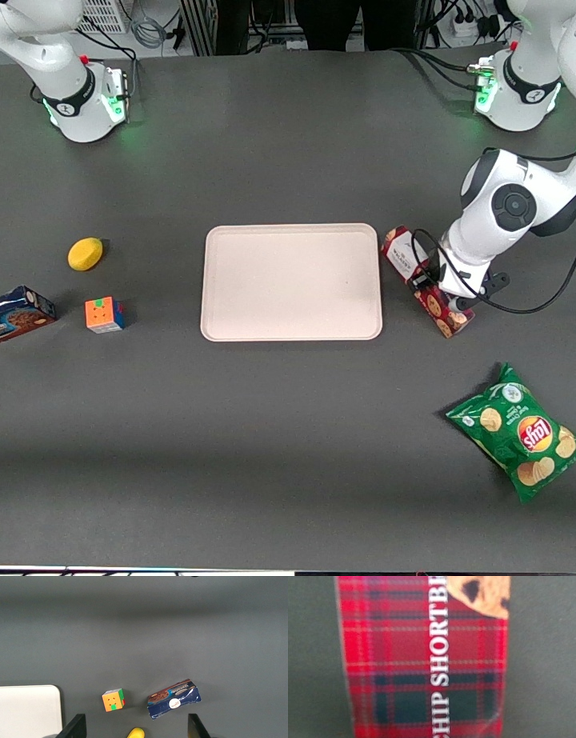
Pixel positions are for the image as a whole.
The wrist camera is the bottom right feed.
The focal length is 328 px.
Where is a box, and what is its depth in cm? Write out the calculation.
Position in the image: (425, 689)
Edge pixels: (347, 680), (504, 680)
Size in pixels = 504 - 347 = 157 px
True size: about 3.6 cm
Depth = focal length * true size / size in pixels = 328 * 3.6 / 157 = 7.5 cm
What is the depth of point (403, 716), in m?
0.07
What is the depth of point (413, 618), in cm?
7.0
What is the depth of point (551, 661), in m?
0.17
